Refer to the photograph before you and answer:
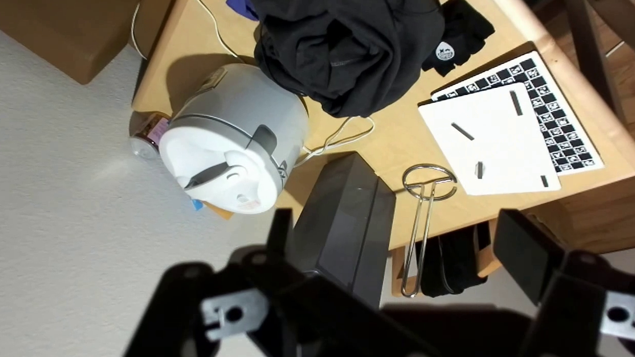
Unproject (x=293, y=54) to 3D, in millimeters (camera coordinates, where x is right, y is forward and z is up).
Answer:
(-38, 597, 197)

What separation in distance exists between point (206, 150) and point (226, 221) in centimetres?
48.6

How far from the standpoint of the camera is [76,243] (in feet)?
2.94

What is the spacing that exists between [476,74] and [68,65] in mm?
924

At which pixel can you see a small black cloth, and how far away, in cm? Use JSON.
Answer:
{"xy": [463, 33], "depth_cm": 60.0}

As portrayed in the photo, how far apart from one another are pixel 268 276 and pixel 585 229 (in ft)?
7.82

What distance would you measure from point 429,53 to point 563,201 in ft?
5.64

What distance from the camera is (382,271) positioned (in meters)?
0.89

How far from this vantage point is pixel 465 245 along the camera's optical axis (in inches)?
43.28

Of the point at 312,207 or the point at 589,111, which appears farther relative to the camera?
the point at 312,207

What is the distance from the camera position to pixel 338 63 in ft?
1.85

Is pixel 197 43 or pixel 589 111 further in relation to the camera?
pixel 197 43

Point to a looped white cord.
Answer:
(346, 141)

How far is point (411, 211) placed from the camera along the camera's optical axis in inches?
41.66

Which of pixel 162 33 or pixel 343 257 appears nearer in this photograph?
pixel 343 257

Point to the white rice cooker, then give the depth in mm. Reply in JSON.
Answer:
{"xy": [236, 133], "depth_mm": 685}

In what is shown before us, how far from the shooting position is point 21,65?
0.95 metres

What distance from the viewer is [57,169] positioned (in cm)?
92.6

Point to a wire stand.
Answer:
(425, 230)

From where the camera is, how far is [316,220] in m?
0.84

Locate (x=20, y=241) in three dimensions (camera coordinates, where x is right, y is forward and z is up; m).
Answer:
(-0.653, 0.834, -0.138)
